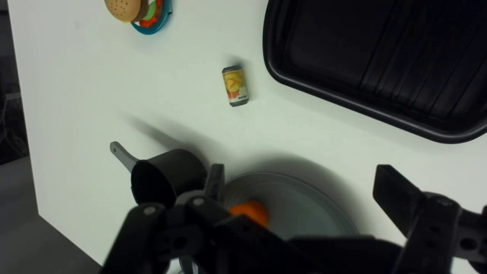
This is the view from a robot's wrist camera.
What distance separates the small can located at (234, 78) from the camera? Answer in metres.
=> 0.372 m
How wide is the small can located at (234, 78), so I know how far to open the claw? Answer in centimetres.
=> 2.6 cm
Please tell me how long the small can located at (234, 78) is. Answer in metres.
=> 0.053 m
